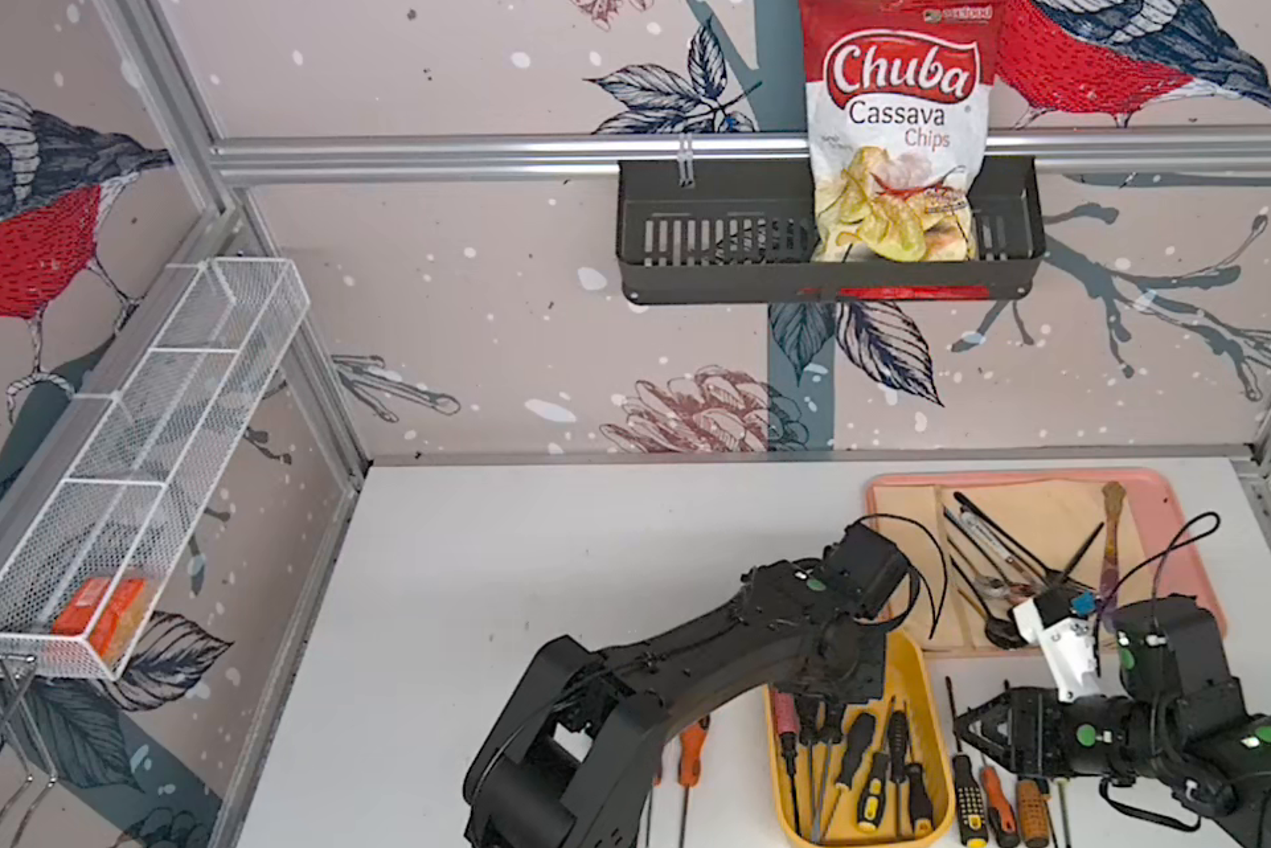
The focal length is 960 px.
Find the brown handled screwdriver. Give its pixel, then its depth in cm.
(1036, 820), 90.1 cm
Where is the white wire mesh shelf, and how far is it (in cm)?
(85, 547), 74.1 cm
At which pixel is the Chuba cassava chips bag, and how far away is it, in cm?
(900, 84), 83.0 cm
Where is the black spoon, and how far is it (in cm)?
(1058, 585), 109.5 cm
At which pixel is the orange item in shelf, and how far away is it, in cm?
(122, 606), 67.9 cm
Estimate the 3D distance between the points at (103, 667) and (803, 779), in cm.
58.3
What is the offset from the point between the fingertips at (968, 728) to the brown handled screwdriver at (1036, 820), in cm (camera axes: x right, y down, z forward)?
8.2, 10.4, 8.7
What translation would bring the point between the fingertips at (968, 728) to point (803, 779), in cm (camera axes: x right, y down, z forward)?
-13.5, 7.5, 12.5
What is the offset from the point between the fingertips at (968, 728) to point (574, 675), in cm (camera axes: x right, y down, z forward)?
-28.3, -8.2, -25.4
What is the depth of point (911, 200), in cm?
87.5
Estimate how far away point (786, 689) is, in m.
0.888
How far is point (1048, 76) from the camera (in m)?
0.931
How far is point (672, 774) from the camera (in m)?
0.948
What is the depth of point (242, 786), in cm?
99.4
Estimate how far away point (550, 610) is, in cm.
109.0
